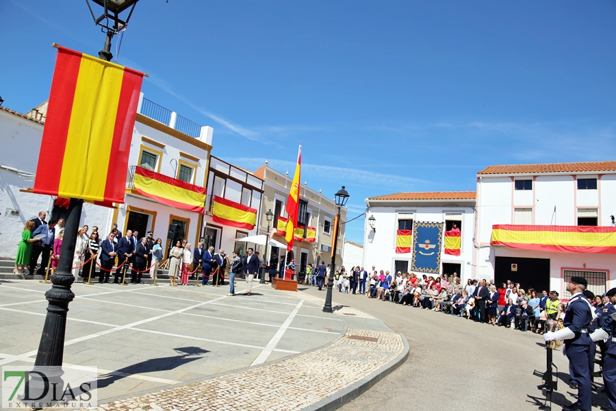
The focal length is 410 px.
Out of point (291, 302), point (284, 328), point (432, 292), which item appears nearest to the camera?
point (284, 328)

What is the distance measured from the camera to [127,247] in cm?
1459

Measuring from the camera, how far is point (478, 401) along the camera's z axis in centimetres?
552

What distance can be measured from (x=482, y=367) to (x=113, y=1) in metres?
8.37

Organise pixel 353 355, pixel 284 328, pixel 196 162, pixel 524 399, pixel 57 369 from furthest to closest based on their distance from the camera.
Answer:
pixel 196 162 > pixel 284 328 > pixel 353 355 > pixel 524 399 > pixel 57 369

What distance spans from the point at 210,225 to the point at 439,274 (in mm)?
15844

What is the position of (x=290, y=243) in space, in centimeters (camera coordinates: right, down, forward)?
(-83, 181, 1950)

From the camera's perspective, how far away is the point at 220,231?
26.2 meters

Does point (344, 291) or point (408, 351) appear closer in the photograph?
point (408, 351)

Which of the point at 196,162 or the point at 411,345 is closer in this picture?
the point at 411,345

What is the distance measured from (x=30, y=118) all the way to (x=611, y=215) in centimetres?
2977

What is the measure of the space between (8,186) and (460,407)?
1740 cm

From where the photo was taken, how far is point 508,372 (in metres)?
7.63

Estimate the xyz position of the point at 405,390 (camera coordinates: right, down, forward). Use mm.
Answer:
(1396, 2641, 5855)

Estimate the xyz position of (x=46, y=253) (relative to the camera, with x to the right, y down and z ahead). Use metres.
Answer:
(-8.13, 1.48, 12.73)

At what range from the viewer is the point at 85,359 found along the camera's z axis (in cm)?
513

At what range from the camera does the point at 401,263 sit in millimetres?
30281

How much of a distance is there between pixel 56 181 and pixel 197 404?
8.79ft

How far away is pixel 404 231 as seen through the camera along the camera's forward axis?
3047cm

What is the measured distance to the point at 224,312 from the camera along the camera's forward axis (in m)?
10.8

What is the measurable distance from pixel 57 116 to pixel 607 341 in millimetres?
7857

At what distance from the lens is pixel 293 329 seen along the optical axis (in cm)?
938

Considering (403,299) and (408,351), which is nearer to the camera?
(408,351)
